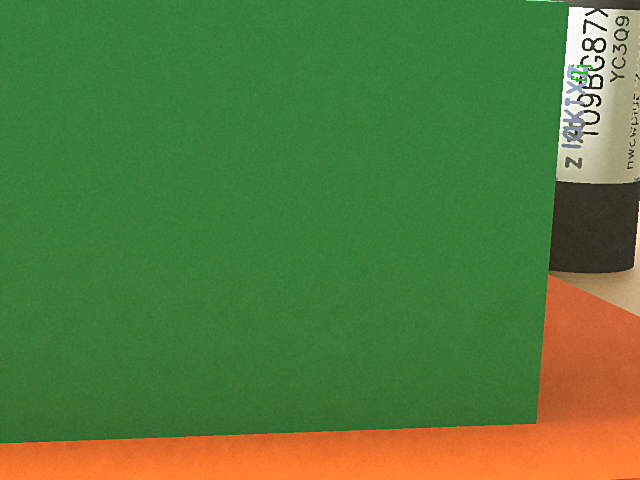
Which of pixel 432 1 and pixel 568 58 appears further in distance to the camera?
pixel 568 58

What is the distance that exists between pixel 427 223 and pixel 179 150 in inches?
2.83

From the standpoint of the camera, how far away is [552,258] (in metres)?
0.643

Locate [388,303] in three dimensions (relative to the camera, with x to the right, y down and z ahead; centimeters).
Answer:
(1.9, 1.7, 40.1)

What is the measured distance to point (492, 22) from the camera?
1.291ft

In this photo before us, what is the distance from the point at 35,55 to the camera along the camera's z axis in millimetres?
364

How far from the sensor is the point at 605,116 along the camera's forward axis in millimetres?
630

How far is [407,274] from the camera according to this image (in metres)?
0.401

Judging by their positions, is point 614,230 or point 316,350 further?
point 614,230

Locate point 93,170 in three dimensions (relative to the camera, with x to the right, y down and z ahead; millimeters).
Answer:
(-58, -18, 373)

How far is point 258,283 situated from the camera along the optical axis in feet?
1.280

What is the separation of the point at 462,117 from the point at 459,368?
0.232 feet

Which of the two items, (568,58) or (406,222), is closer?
(406,222)

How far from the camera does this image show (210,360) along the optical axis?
1.282 feet

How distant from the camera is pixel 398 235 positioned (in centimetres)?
39.8

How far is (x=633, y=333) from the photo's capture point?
1.756 feet

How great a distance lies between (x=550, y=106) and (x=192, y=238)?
10.6 cm

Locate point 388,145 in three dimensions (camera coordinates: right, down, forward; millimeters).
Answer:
(18, -25, 393)

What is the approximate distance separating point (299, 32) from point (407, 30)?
0.097 feet

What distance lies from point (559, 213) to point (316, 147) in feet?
0.896

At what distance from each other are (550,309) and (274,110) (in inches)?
8.66
